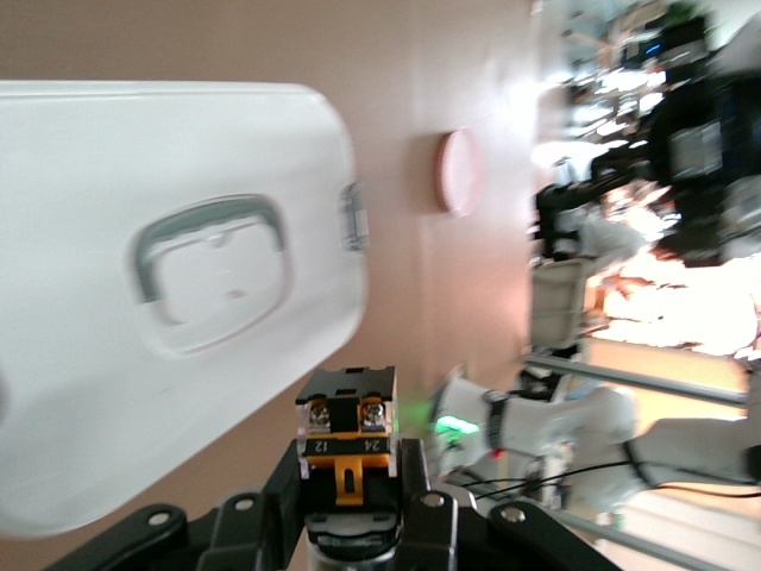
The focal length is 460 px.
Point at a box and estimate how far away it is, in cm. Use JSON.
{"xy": [144, 393], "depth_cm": 27.7}
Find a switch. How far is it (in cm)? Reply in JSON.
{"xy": [346, 433], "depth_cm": 13.6}
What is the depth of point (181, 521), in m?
0.109
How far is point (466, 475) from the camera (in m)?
1.096
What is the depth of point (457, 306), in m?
1.085
